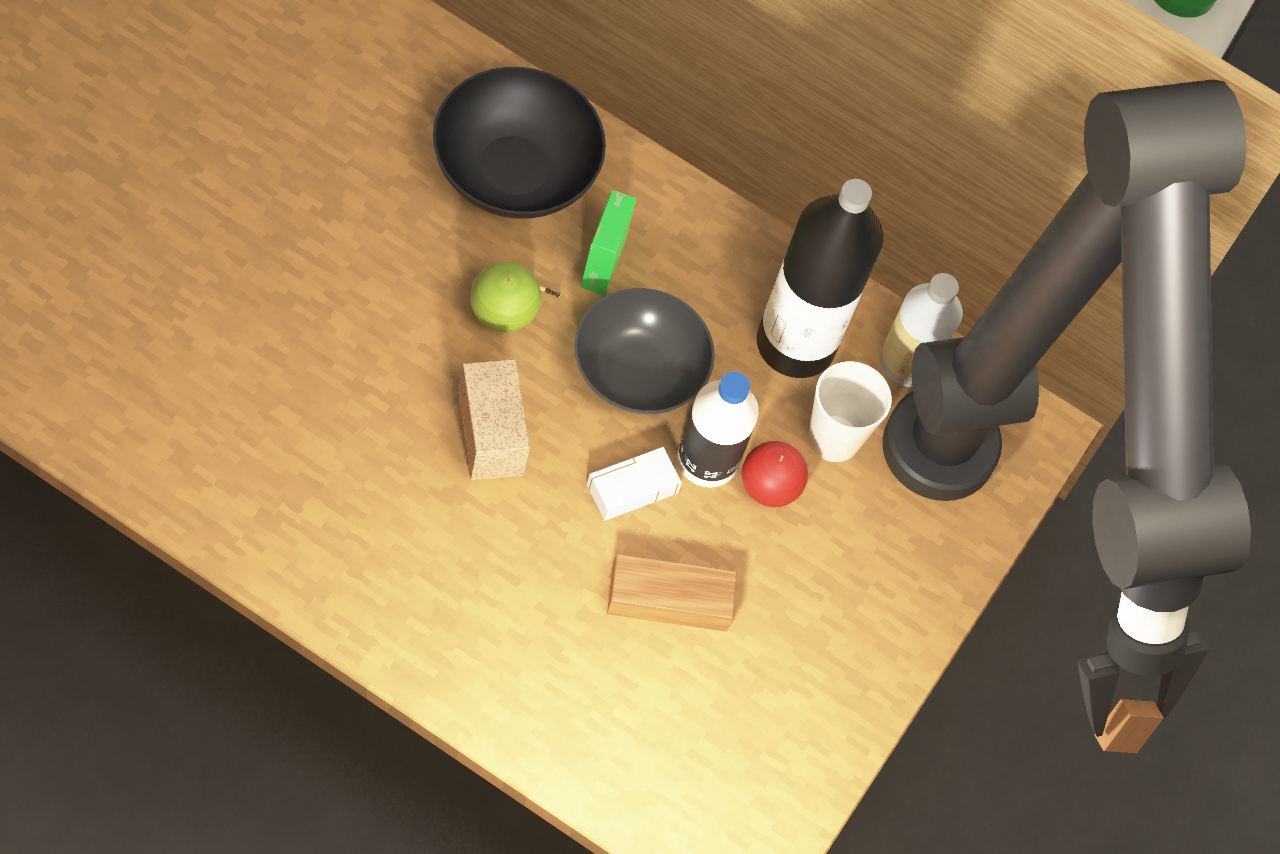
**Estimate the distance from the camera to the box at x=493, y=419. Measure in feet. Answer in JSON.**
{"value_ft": 9.1}

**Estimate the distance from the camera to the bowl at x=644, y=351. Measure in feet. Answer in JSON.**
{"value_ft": 9.5}

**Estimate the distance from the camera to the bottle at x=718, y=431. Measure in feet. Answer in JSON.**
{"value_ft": 9.0}

